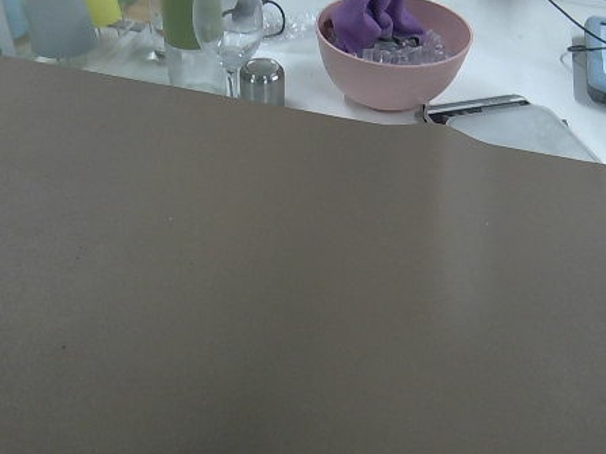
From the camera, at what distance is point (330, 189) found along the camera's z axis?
54.8cm

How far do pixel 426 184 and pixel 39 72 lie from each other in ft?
1.384

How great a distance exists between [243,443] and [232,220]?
0.195 m

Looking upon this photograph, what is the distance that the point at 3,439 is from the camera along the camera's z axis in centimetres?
37.8

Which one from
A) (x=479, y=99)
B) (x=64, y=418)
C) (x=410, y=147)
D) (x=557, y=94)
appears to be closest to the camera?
(x=64, y=418)

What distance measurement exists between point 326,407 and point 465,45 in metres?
0.548

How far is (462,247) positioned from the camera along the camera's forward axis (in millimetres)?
500

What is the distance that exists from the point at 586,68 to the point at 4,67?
0.752 metres

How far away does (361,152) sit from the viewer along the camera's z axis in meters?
0.586

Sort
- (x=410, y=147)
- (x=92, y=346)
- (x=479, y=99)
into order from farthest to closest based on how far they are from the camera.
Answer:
1. (x=479, y=99)
2. (x=410, y=147)
3. (x=92, y=346)

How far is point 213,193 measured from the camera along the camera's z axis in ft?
1.774

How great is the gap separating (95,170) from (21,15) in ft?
1.068

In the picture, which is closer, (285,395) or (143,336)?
(285,395)

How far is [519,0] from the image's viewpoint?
1098 millimetres

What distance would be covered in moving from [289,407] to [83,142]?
1.089ft

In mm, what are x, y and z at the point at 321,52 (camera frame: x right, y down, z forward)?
(24, -216, 775)

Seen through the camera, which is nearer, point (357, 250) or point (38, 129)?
point (357, 250)

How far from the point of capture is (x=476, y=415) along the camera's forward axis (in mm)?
394

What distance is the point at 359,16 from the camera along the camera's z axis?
74.7cm

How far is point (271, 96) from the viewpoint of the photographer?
789 mm

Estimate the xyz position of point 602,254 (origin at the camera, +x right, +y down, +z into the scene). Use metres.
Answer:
(0.241, 0.022, 0.499)

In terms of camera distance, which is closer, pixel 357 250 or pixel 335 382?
pixel 335 382

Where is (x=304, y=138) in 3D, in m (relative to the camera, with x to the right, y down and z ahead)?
(0.001, -0.084, 0.599)
